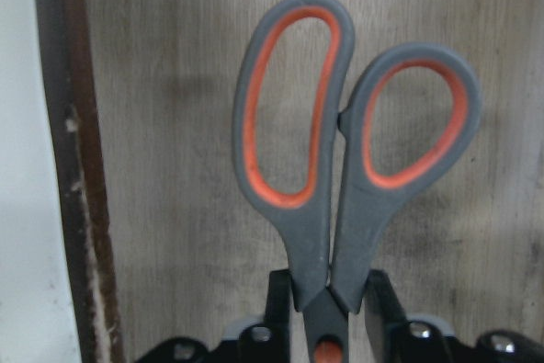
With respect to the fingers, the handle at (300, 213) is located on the left.
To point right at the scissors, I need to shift 0.001 m to the left and 0.010 m up.
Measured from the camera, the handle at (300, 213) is 0.136 m away.
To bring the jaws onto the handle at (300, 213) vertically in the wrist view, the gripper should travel 0.038 m up.
